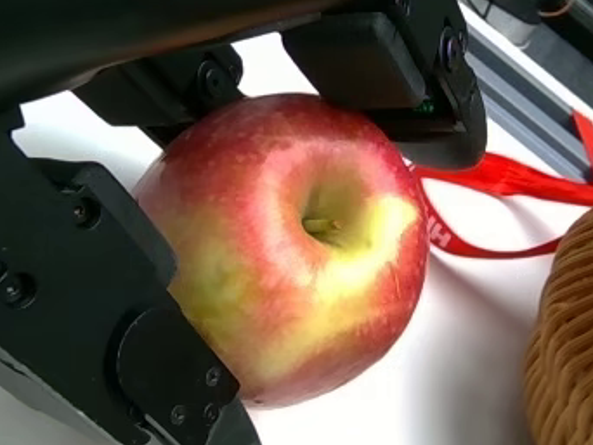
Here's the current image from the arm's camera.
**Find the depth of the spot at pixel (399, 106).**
~0.140m.

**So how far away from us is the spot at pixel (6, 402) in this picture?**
~0.151m.

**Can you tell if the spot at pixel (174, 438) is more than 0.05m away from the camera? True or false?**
True.

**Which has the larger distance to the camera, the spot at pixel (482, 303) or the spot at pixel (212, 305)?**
The spot at pixel (482, 303).

